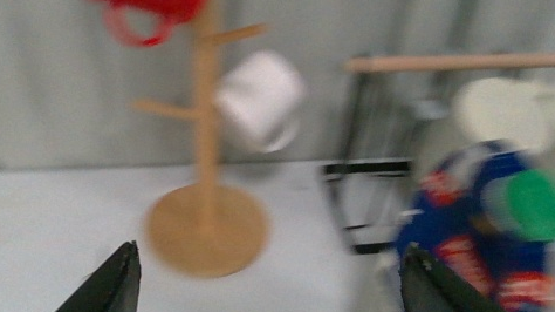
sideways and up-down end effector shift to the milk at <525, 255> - right by 5 in, down by 3 in
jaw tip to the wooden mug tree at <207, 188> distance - 13 in
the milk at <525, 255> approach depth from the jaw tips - 4 in
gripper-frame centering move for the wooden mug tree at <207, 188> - left by 1 in, down by 7 in
